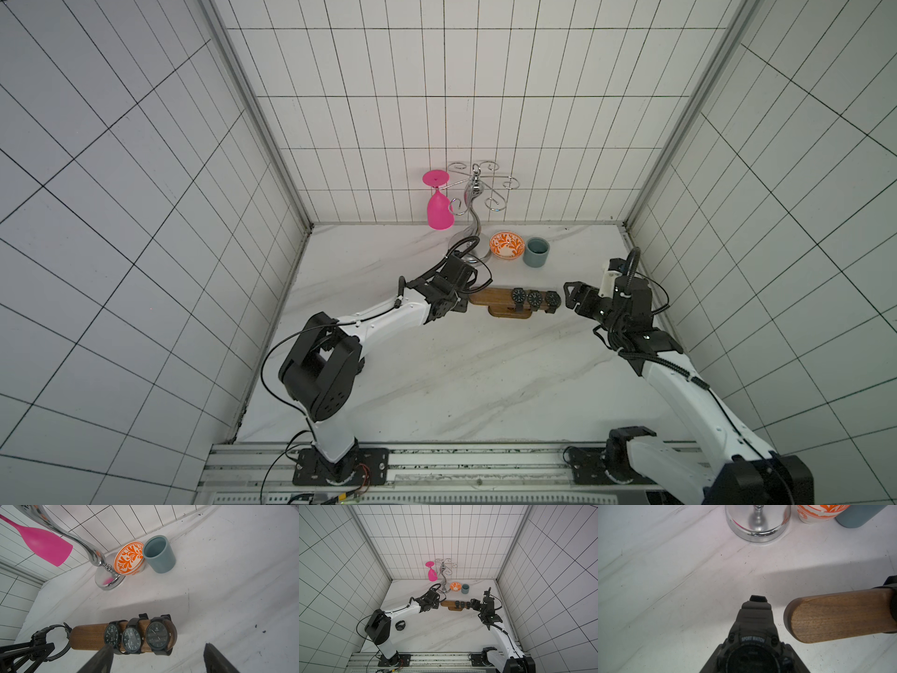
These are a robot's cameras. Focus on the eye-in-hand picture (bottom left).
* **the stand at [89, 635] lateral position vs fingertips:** 5.9 inches left.
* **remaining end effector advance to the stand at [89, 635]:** 4.7 inches.
